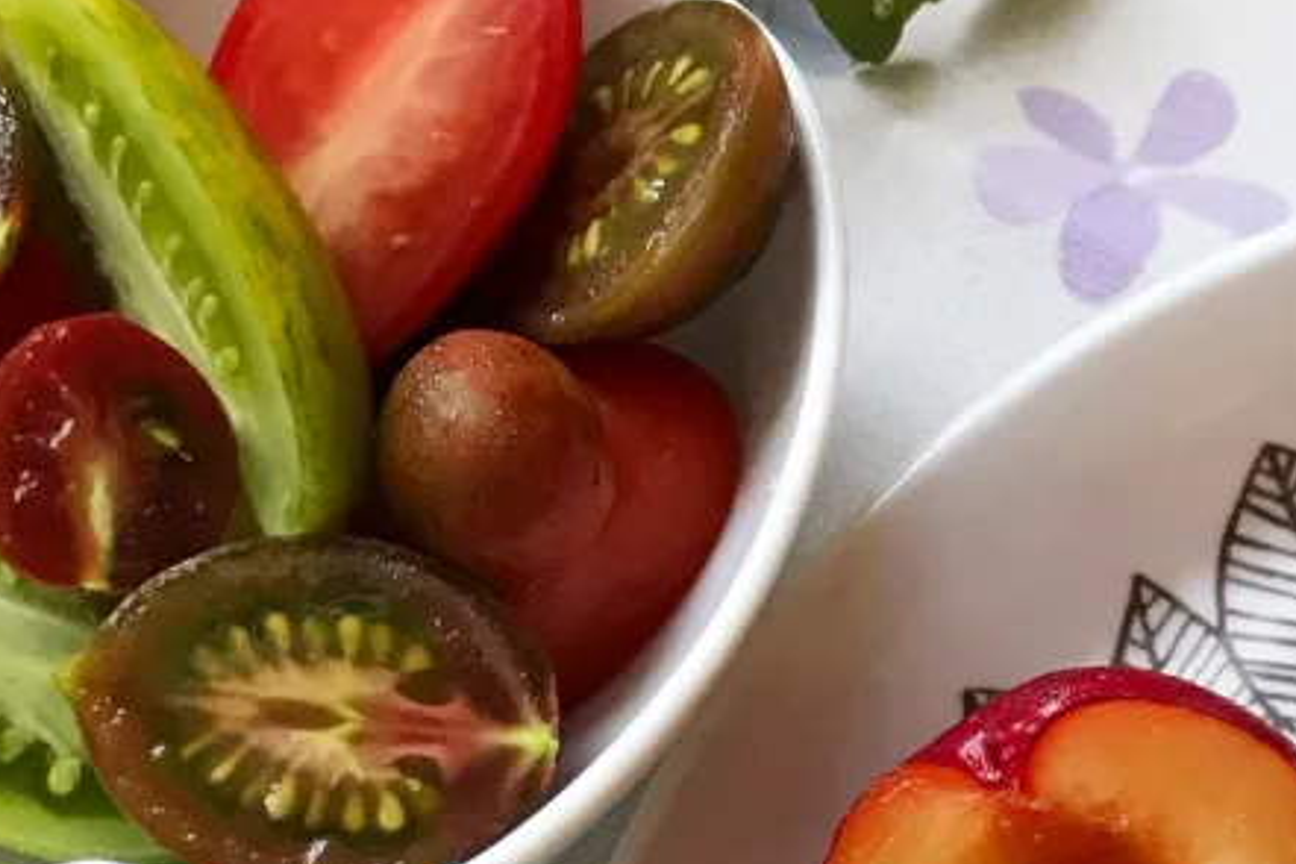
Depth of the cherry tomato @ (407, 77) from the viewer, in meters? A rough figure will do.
about 0.37 meters
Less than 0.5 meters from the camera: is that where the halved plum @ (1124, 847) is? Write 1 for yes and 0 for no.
1
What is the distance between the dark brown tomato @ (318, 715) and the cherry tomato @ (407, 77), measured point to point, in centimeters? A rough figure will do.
about 6 centimeters
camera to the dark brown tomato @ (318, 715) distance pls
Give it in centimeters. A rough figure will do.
about 35 centimeters
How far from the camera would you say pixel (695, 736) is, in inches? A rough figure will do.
about 15 inches
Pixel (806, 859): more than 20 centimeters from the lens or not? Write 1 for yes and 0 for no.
1
